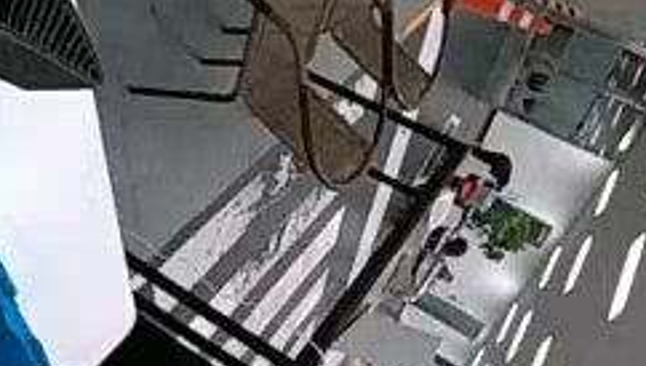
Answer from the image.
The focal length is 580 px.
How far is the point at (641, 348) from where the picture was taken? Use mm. roughly 4886 mm
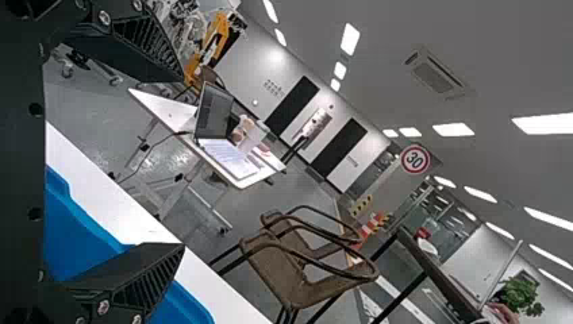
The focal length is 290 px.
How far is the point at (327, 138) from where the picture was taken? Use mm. roughly 8523 mm
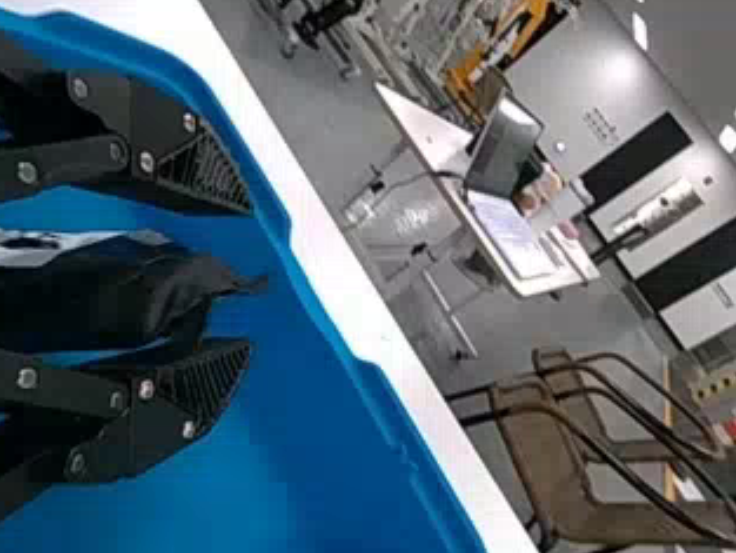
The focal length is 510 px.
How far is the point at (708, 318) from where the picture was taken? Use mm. roughly 7984 mm
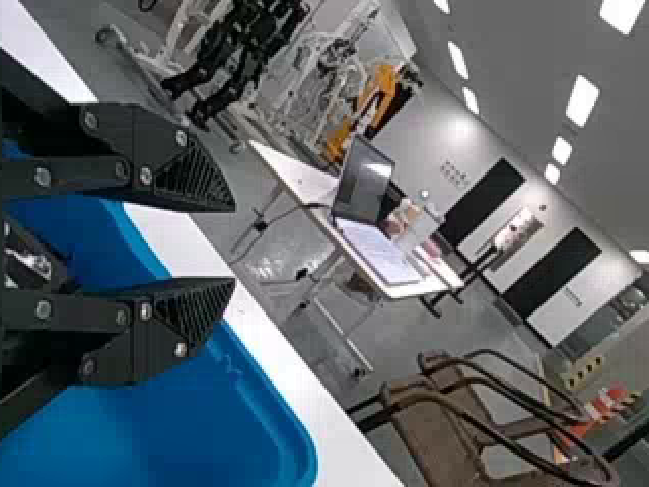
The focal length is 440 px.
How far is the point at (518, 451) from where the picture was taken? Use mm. roughly 977 mm
